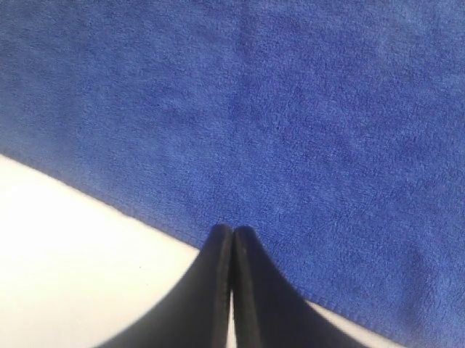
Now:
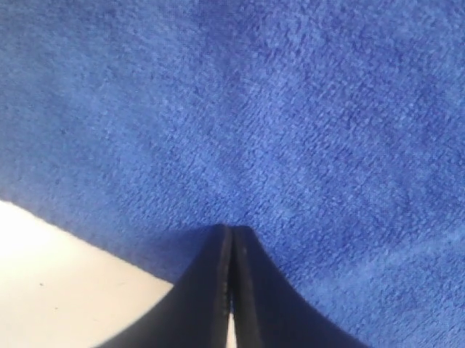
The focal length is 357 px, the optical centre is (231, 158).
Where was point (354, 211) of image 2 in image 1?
[316, 205]
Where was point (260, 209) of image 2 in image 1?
[267, 208]
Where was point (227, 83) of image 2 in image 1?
[245, 144]
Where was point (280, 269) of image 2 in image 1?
[281, 243]
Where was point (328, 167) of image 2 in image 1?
[299, 181]
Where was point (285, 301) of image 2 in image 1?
on the gripper
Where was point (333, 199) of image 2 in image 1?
[304, 199]
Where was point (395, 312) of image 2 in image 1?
[351, 266]
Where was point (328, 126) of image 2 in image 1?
[296, 161]
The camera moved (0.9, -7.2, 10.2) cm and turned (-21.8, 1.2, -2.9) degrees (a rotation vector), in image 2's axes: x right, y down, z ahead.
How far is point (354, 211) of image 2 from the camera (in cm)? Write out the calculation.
Match in image 1: (316, 205)
Lens distortion: small
With the camera's turn undone = (316, 205) rotated by (21.8, -1.2, 2.9) degrees = (311, 71)
Disparity in y = 71 - 211 = -140 px
Pixels from centre = 71 - 158 = -87 px
Depth = (focal length * move down - pixels from centre * move ahead) / disparity = (357 * (-7.2) - (-87) * 10.2) / (-140) = (-2570.4 - (-887.4)) / (-140) = -1683 / (-140) = 12.0 cm
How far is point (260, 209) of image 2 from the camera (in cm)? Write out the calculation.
Match in image 1: (267, 208)
Lens distortion: small
With the camera's turn undone = (267, 208) rotated by (21.8, -1.2, 2.9) degrees = (261, 72)
Disparity in y = 72 - 209 = -137 px
Pixels from centre = 72 - 158 = -86 px
Depth = (focal length * move down - pixels from centre * move ahead) / disparity = (357 * (-7.2) - (-86) * 10.2) / (-137) = (-2570.4 - (-877.2)) / (-137) = -1693.2 / (-137) = 12.4 cm
